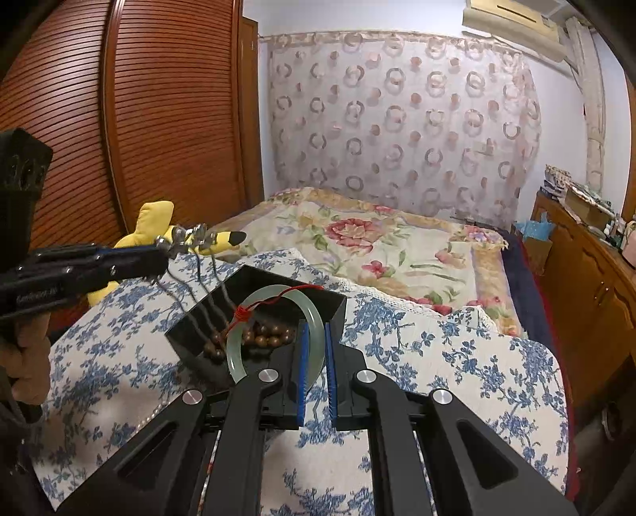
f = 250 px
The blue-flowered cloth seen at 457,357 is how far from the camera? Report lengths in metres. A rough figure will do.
Approximately 0.22 metres.
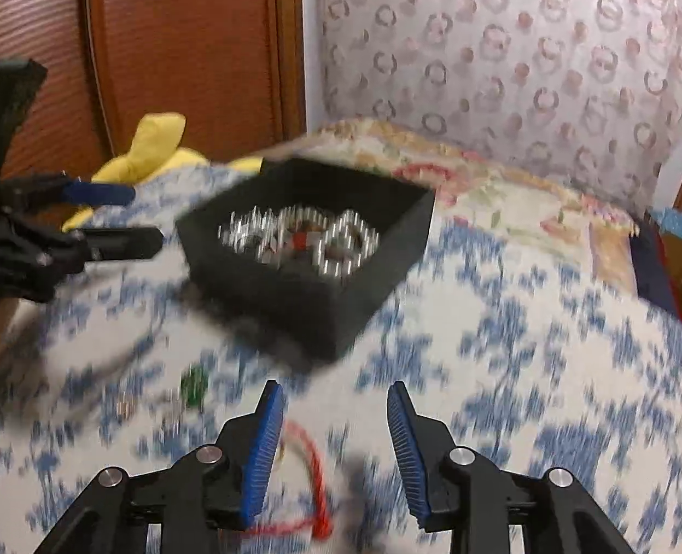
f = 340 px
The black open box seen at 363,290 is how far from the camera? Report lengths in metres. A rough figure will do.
Approximately 0.17 metres.
